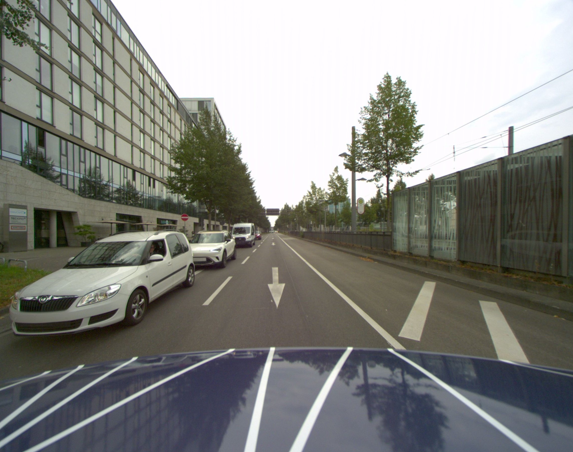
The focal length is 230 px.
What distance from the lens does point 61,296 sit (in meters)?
3.06

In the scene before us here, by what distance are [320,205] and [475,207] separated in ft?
81.1

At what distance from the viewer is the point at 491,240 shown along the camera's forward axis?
19.7 ft

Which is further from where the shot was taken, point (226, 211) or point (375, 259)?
point (226, 211)

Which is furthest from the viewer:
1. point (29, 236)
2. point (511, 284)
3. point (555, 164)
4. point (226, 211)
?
point (226, 211)

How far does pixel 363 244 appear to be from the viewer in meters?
13.7

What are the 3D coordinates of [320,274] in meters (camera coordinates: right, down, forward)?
(1.24, 1.81, 8.60)

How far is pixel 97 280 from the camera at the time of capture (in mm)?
3542

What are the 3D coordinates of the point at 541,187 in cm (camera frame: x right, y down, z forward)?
(509, -76, 494)

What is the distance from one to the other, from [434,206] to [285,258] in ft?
26.0

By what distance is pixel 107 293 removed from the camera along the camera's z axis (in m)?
3.30

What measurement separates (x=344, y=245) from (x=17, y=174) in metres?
24.8

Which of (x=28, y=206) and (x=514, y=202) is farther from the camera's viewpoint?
(x=28, y=206)

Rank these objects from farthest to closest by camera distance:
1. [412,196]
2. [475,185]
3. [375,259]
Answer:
[375,259]
[412,196]
[475,185]

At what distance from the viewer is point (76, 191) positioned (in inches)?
845

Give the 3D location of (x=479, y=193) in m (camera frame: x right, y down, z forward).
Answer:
(4.97, -0.83, 6.28)

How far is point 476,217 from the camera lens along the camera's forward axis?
20.9ft

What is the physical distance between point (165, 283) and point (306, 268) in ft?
19.9

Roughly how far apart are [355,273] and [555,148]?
564cm

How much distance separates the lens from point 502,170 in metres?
5.59

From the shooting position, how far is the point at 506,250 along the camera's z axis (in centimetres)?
552

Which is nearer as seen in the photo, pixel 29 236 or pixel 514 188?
pixel 514 188

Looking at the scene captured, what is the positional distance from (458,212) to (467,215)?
21cm
